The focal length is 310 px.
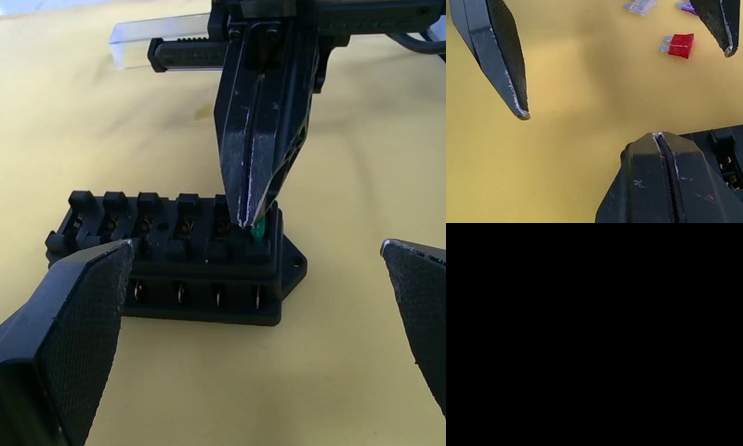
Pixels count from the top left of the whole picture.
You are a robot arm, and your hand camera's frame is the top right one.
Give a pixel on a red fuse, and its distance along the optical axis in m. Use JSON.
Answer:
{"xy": [679, 46], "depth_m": 0.183}

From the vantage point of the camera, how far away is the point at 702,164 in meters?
0.072

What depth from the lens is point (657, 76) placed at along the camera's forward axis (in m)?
0.184

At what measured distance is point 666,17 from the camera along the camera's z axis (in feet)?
0.691

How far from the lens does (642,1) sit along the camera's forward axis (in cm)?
22.2

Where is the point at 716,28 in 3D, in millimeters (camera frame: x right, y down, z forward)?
(46, -31, 112)

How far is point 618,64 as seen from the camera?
0.192m

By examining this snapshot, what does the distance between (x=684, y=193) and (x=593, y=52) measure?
0.494ft

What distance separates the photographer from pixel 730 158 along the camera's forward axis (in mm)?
116

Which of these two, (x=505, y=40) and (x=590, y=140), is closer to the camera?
(x=505, y=40)

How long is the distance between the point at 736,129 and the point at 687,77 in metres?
0.064

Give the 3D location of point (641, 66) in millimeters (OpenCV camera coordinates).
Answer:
(29, -28, 190)

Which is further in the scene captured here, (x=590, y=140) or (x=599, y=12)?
(x=599, y=12)

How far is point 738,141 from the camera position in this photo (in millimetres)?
118

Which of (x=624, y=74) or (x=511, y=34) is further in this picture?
(x=624, y=74)

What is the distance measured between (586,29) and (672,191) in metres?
0.167

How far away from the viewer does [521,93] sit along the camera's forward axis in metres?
0.108
